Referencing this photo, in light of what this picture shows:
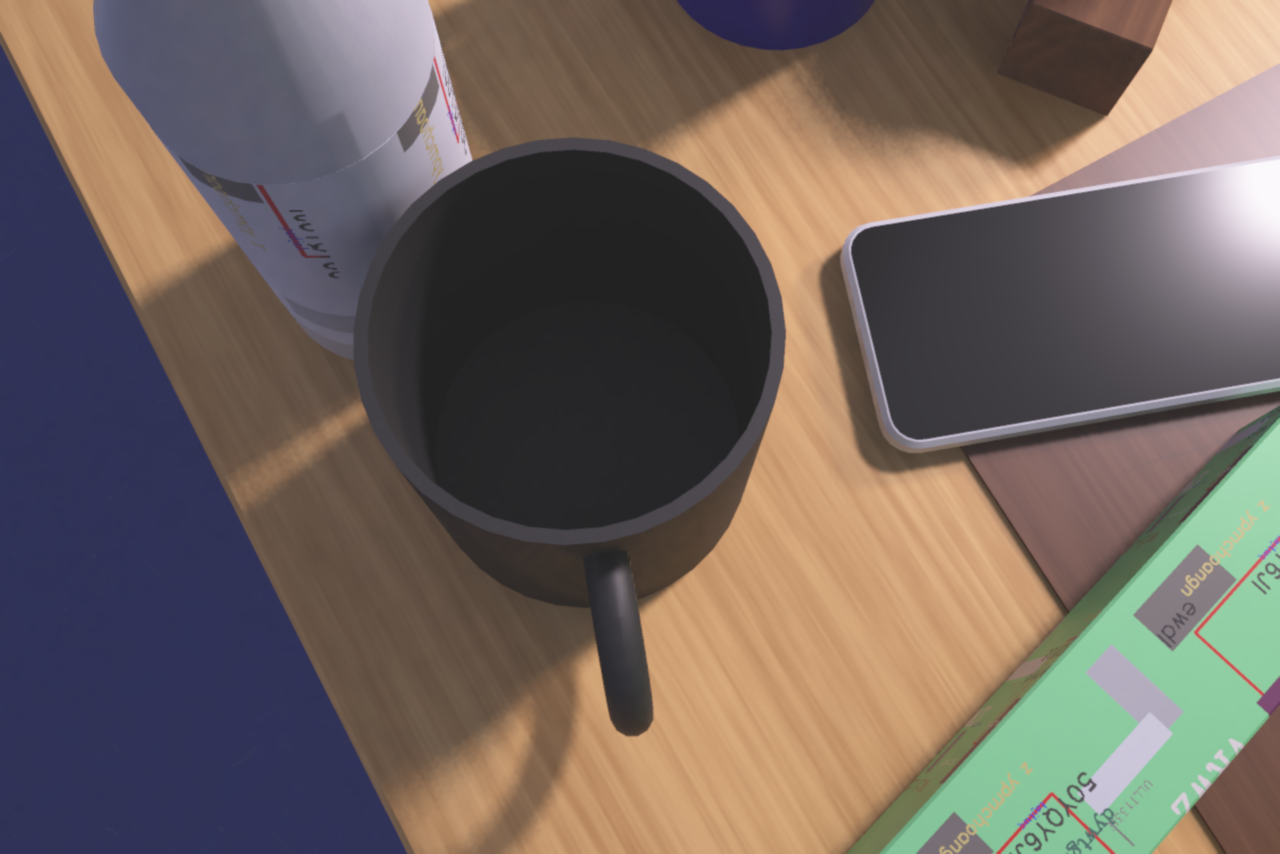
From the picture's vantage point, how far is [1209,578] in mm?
296

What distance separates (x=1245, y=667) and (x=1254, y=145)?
167 millimetres

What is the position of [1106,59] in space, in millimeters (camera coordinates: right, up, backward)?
(133, 105, -352)

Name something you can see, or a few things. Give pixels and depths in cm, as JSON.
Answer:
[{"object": "mug", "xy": [575, 376], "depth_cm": 34.8}]

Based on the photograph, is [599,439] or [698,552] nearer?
[698,552]

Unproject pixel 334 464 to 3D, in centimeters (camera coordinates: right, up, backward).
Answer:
(-8.6, -1.0, -34.5)

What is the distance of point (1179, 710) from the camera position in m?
0.29

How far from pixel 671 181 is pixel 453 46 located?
14.3 centimetres

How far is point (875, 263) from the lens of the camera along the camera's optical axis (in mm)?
351

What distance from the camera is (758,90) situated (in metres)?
0.38

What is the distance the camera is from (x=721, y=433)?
0.34 meters

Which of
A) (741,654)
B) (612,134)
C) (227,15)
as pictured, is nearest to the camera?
(227,15)

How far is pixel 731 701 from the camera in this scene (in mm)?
327

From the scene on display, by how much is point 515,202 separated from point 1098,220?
0.571 ft

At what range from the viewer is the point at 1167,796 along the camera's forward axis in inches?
11.12

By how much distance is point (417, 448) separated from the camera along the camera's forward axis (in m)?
0.31

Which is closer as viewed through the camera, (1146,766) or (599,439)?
(1146,766)

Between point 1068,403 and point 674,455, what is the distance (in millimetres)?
109
